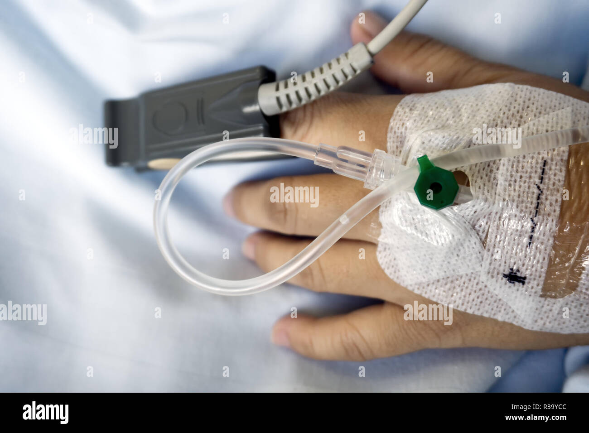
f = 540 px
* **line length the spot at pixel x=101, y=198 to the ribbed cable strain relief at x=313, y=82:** 9.0 centimetres
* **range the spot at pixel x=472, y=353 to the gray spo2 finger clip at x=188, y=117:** 12.8 centimetres
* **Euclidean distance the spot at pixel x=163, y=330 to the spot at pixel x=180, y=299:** 1.2 centimetres
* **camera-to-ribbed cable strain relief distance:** 16.5 centimetres
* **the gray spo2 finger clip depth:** 17.7 centimetres
